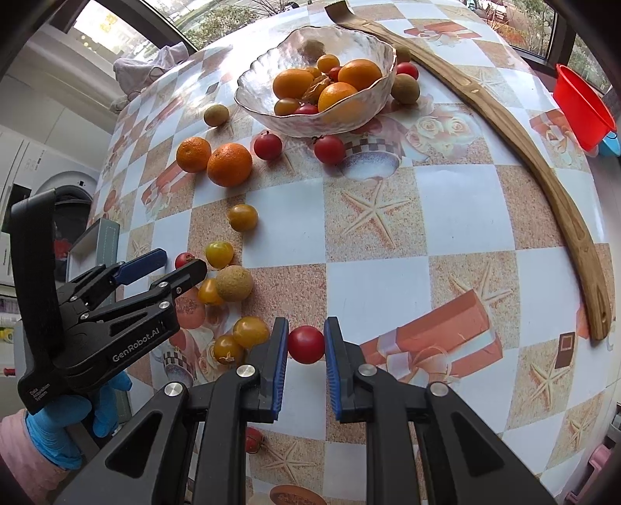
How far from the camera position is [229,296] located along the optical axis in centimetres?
15.5

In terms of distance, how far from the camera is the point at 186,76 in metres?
0.288

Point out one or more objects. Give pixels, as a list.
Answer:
- curved wooden strip (543,163)
- glass bowl (256,107)
- red funnel (580,107)

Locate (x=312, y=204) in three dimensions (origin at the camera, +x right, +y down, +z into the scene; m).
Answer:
(0.005, -0.043, 0.165)

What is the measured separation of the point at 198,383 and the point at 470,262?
23.1cm

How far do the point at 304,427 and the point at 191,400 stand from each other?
0.373ft

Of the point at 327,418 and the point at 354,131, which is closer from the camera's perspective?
the point at 327,418

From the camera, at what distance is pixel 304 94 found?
16.0 centimetres

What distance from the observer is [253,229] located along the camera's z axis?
0.589 ft

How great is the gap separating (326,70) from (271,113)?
66 mm

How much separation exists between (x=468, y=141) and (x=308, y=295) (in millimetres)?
165

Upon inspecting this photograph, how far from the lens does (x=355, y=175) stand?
0.515 ft

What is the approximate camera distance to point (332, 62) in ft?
0.510

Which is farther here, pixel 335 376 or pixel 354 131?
pixel 354 131

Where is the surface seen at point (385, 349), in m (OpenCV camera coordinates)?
(0.049, 0.051, 0.134)

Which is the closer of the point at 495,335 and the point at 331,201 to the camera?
the point at 495,335

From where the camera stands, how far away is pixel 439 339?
0.401 ft

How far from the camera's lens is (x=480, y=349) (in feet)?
0.364
